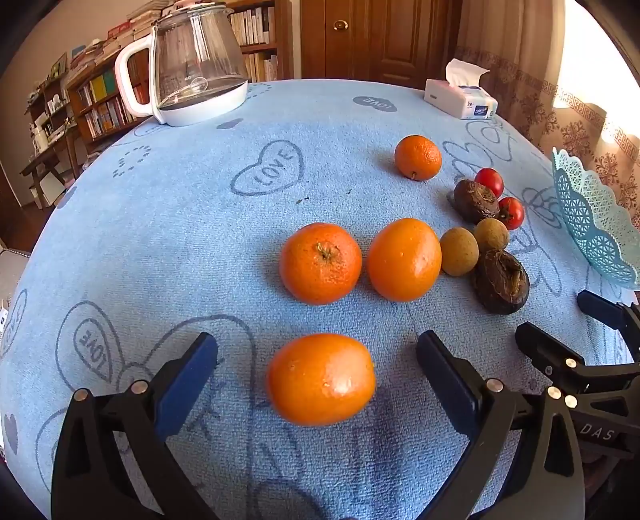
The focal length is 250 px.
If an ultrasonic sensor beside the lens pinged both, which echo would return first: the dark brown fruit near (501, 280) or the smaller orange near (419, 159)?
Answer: the dark brown fruit
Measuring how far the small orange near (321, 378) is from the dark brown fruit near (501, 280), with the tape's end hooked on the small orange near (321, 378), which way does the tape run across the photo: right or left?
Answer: right
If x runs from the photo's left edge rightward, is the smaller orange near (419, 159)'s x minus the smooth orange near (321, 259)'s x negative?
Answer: no
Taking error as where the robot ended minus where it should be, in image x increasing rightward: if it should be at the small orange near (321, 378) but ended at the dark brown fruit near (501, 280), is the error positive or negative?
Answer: positive
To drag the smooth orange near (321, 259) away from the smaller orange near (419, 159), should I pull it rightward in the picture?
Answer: no
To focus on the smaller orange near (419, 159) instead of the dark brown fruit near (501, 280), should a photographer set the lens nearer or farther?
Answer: farther
